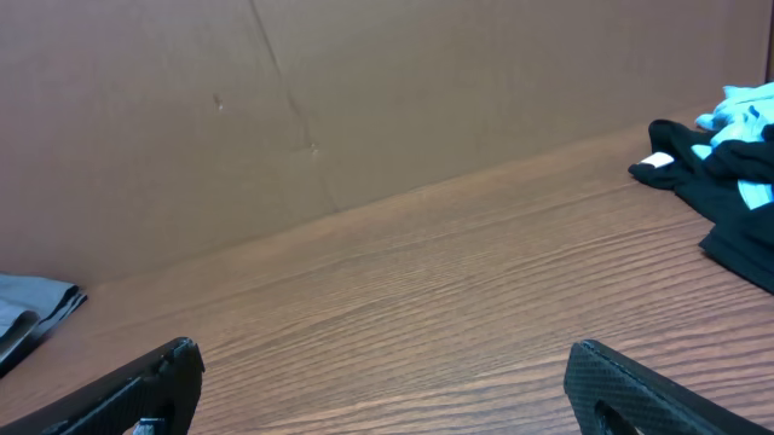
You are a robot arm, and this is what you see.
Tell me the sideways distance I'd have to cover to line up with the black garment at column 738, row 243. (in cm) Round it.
right 28 cm
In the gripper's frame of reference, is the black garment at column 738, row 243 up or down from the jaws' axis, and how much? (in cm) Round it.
down 8 cm
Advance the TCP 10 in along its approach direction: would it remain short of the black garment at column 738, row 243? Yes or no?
no
